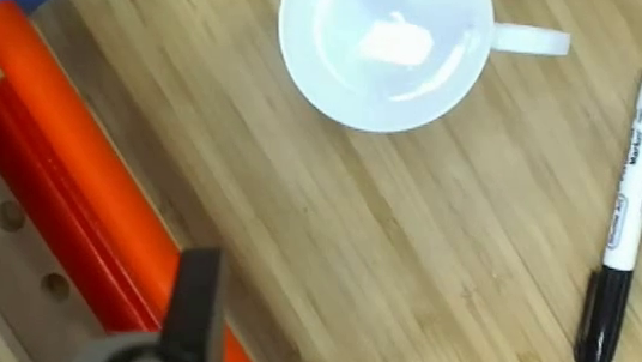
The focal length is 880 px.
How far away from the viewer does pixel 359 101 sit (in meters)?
0.304

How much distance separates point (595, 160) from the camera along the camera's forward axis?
0.379m

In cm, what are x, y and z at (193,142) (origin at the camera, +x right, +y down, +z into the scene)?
(-5.8, -1.8, 39.7)

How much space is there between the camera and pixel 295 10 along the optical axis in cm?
30.2

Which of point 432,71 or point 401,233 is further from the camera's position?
point 401,233

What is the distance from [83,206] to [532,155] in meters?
0.200

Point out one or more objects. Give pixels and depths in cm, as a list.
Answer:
- marker (636, 187): 37.0 cm
- white mug (376, 26): 30.3 cm

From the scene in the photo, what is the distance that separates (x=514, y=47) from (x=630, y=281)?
0.135m

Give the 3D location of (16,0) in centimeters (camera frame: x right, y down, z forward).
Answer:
(-11.8, -7.0, 33.7)

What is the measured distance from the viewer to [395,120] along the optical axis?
30.3 centimetres

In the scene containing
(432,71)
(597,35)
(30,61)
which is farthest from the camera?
(597,35)

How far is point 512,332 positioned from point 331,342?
0.082 meters

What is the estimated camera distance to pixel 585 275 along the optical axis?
0.389 metres

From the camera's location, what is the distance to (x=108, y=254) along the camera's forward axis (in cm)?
39.8

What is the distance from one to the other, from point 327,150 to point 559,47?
121 millimetres

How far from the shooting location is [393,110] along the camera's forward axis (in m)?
0.303

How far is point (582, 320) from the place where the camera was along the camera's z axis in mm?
390

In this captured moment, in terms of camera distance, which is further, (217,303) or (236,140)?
(236,140)
